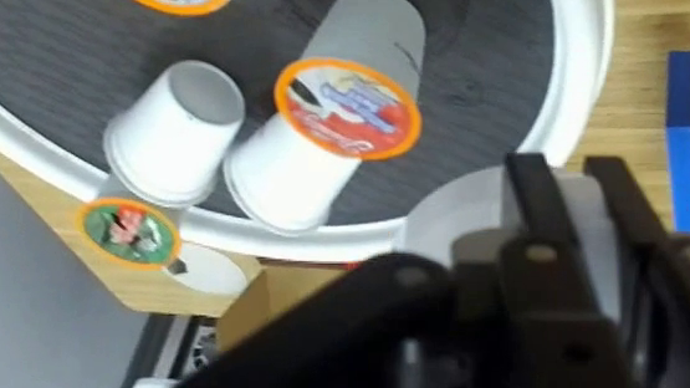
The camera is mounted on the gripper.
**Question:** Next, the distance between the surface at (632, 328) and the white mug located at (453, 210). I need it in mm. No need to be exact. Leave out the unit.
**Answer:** 77

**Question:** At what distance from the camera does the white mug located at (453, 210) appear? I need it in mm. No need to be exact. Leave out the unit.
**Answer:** 211

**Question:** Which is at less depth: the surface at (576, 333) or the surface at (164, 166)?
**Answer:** surface at (576, 333)

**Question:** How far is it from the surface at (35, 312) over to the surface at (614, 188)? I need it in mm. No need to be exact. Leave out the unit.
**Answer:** 1652

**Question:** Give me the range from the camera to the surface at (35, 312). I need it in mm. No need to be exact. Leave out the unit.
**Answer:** 1681

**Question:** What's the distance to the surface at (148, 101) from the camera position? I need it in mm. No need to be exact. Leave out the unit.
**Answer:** 367

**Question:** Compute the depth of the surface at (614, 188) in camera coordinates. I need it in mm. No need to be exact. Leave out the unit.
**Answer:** 152

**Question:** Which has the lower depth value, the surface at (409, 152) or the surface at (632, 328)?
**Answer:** surface at (632, 328)

